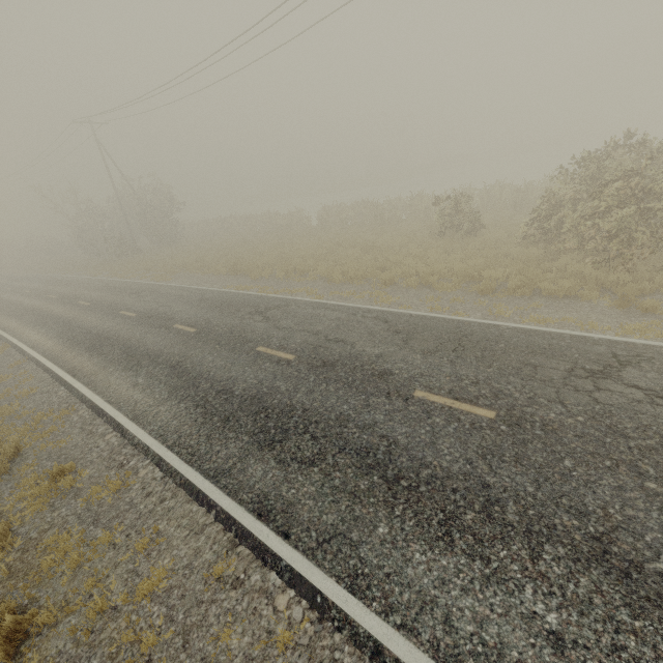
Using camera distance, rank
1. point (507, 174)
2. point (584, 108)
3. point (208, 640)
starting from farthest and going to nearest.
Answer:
point (584, 108) → point (507, 174) → point (208, 640)

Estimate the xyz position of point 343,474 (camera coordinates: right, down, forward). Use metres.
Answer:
(0.19, 2.31, 5.34)

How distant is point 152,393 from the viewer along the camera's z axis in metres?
8.75

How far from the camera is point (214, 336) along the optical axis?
1112 cm

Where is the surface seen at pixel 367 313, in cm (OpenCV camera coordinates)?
(115, -59, 1070)

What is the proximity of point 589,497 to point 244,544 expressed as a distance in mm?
4709

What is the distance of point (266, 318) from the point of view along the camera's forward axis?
11727 millimetres

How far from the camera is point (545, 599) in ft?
11.5

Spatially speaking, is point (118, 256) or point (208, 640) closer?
point (208, 640)

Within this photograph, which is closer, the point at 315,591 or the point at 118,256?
the point at 315,591

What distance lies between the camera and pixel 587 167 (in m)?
11.8

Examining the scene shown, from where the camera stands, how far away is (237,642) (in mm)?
3844

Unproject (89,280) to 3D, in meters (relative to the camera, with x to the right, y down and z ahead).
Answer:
(-18.55, -3.93, 25.42)

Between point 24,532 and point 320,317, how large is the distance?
826cm

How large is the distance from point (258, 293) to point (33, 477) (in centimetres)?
965

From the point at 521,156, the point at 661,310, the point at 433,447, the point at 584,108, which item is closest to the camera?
the point at 433,447

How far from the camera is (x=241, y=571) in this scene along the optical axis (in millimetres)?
4523

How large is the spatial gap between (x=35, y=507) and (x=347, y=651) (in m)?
6.21

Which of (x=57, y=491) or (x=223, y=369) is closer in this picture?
(x=57, y=491)

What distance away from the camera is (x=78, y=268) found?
107 feet

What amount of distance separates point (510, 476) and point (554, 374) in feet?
9.04
